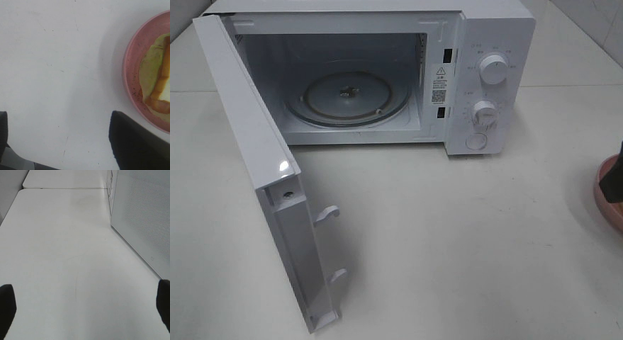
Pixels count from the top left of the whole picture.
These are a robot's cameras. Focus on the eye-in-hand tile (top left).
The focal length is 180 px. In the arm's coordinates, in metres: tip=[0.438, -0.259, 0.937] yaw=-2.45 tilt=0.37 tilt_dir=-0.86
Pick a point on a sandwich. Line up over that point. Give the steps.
Sandwich: at (158, 83)
Spot straight below the gripper: (57, 95)
Error right in the picture ≈ 0.154 m
Error up in the picture ≈ 0.024 m
Picture right, in the arm's axes = (cos(yaw), sin(yaw)) = (cos(-2.45), sin(-2.45)) = (-0.770, -0.638)
Picture up, in the arm's axes = (-sin(yaw), cos(yaw)) = (0.638, -0.770)
Move = error right × picture right + error up × picture up = 0.154 × (-0.770, -0.638) + 0.024 × (0.638, -0.770) = (-0.103, -0.117) m
Goal = tip + move = (0.438, -0.259) + (-0.103, -0.117) = (0.335, -0.376) m
Distance to move = √((-0.103)² + (-0.117)²) = 0.156 m
Lined up before the move (within 0.02 m)? 0.156 ≥ 0.02, so no
